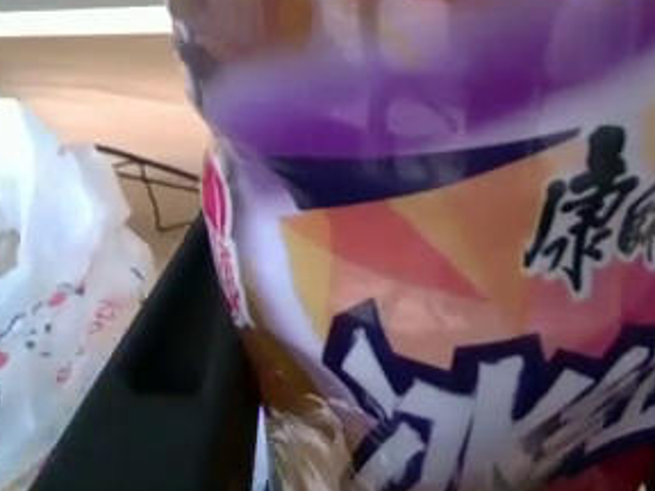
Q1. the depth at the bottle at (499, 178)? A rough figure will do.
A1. 6 cm.

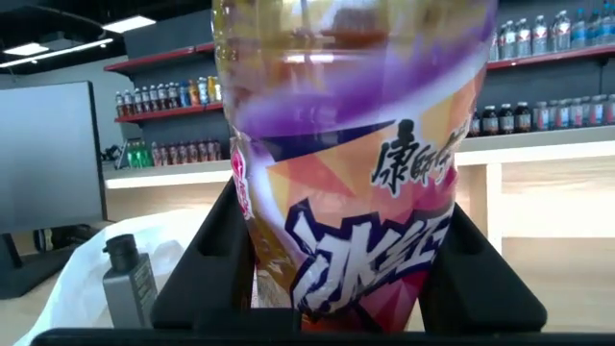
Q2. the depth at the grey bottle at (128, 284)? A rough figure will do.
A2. 38 cm.

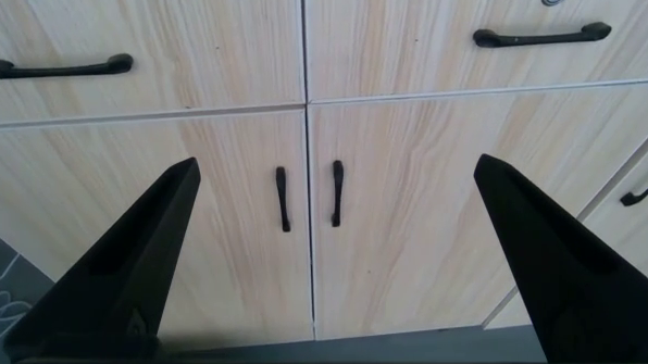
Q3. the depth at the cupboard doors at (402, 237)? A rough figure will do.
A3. 65 cm.

